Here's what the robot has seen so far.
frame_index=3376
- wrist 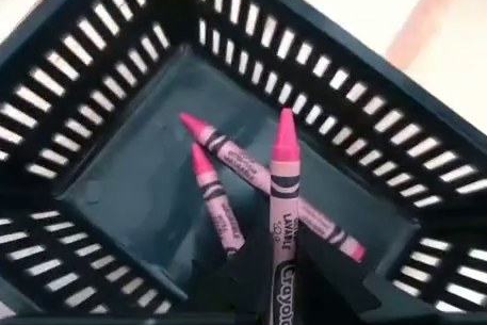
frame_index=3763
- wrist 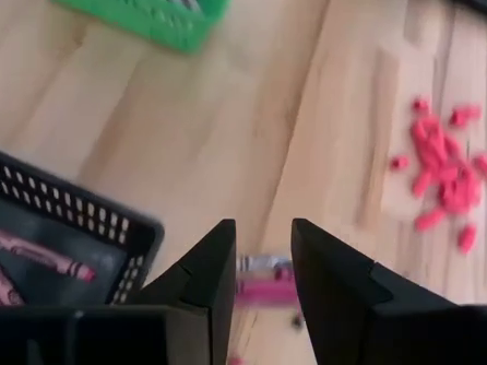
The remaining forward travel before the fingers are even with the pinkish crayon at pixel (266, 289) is 0.10 meters.
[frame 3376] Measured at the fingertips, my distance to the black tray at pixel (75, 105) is 0.09 meters.
